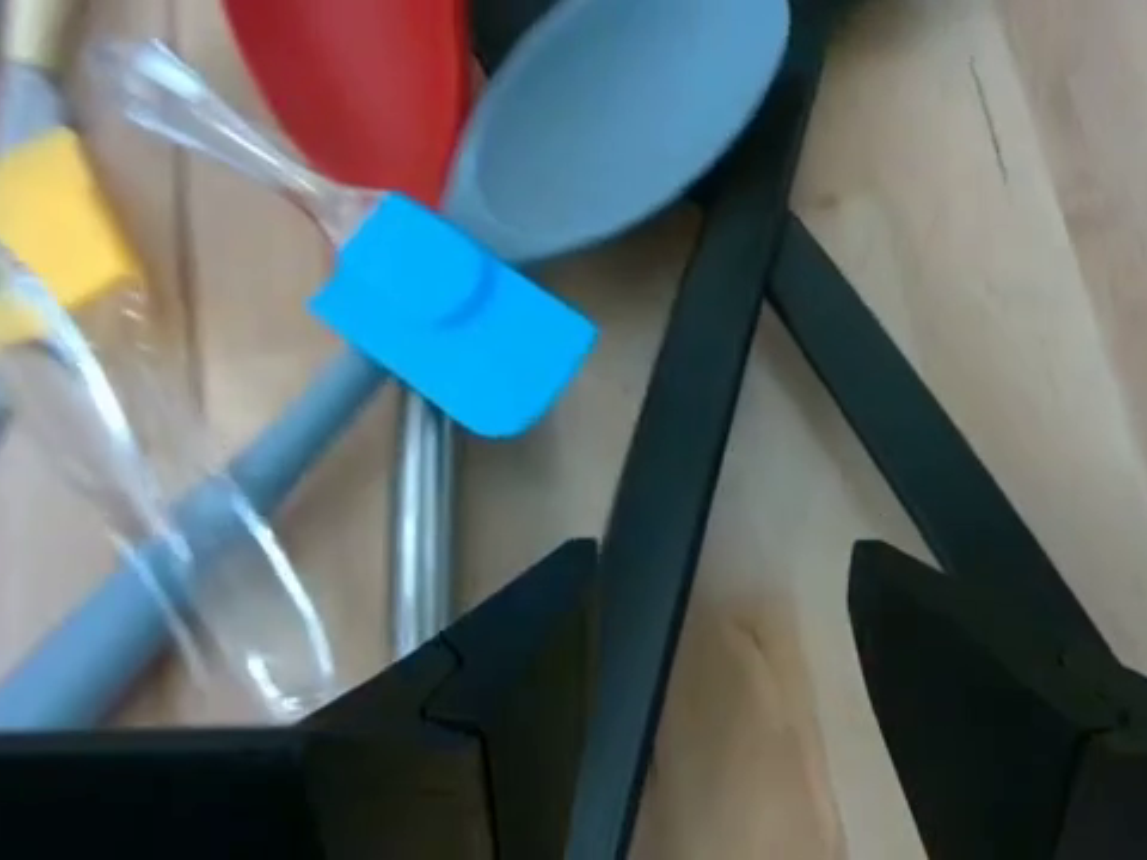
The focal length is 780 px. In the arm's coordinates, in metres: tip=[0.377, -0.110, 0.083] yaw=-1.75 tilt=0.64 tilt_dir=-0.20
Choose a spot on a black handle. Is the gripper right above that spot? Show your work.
Black handle: pixel (675, 517)
Going straight down, the gripper lands at: (699, 611)
Offset right in the picture ≈ -0.006 m
Offset up in the picture ≈ 0.017 m
Picture right, in the arm's axes = (cos(yaw), sin(yaw)) = (cos(-1.75), sin(-1.75)) = (-0.178, -0.984)
Picture up, in the arm's axes = (-sin(yaw), cos(yaw)) = (0.984, -0.178)
Move = offset right × picture right + offset up × picture up = -0.006 × (-0.178, -0.984) + 0.017 × (0.984, -0.178) = (0.018, 0.003) m
Target = tip + move = (0.377, -0.110) + (0.018, 0.003) = (0.395, -0.107) m
Length of the move = √(0.018² + 0.003²) = 0.018 m
Lined up (within 0.02 m)? 0.018 < 0.02, so yes
